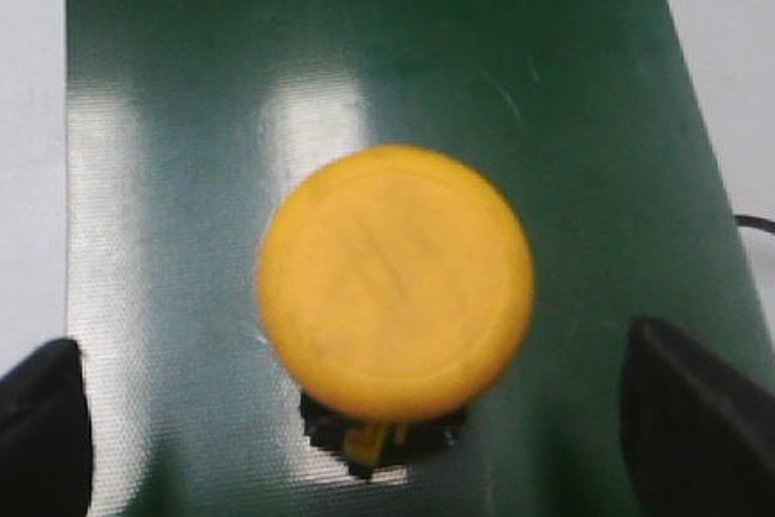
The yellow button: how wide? about 2.6 centimetres
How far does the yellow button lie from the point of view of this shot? about 8.3 centimetres
